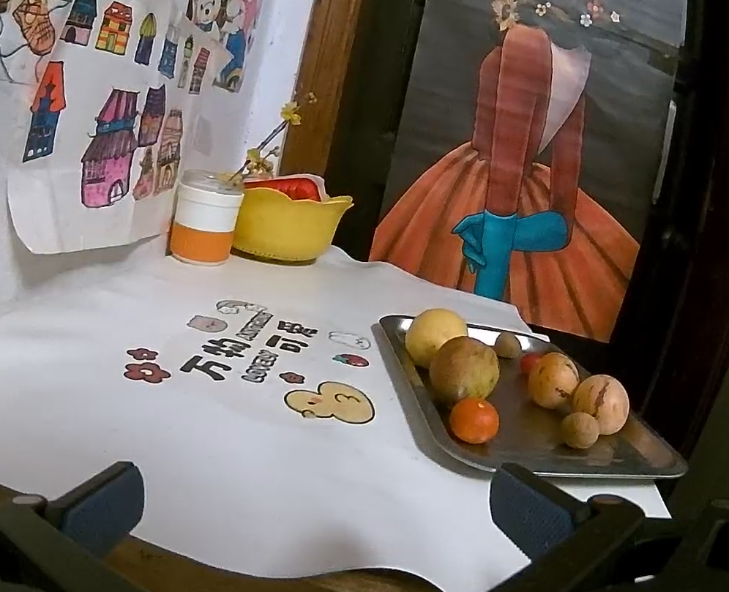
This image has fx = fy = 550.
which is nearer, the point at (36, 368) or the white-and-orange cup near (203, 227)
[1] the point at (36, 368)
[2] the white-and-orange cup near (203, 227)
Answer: [1]
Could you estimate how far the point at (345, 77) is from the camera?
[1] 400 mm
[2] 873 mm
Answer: [2]
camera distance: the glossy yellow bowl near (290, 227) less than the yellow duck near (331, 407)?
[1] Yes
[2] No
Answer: [2]
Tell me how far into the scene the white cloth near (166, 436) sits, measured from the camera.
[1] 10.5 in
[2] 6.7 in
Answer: [1]
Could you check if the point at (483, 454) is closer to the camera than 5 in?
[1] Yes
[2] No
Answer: [2]
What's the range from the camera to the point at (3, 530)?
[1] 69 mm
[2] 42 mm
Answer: [1]
